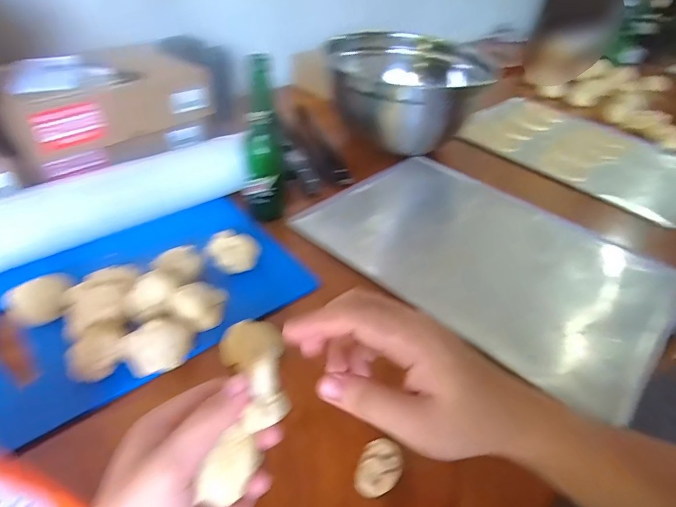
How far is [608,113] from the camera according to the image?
3.350ft

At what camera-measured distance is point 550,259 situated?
65.2 centimetres

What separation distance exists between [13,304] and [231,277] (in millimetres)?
214

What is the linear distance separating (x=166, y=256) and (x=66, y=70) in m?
0.36

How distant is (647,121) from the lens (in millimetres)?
954

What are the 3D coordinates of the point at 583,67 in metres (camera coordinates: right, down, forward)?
(0.856, -0.649, 1.463)

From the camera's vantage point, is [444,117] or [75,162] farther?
[444,117]

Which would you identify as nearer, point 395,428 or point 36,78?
point 395,428

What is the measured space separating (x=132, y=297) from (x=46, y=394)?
0.11m

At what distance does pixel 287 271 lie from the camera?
51.2 cm

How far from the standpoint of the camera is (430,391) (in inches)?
9.21

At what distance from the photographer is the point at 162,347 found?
15.76 inches

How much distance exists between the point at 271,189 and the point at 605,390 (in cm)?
45.1

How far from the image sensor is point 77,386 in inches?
15.13

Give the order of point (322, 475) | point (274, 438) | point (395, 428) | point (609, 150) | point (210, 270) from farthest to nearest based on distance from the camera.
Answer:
1. point (609, 150)
2. point (210, 270)
3. point (322, 475)
4. point (274, 438)
5. point (395, 428)

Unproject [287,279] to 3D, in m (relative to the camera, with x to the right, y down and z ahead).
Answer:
(-0.061, 0.031, 0.504)

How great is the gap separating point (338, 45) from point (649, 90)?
103.1 centimetres

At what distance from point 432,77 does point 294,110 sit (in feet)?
0.96

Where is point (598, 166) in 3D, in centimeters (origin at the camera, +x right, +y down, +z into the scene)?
(56.3, -18.8, 90.6)

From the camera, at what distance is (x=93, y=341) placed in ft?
1.31

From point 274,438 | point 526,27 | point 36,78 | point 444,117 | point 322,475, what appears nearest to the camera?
point 274,438

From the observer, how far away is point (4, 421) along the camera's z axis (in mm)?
351
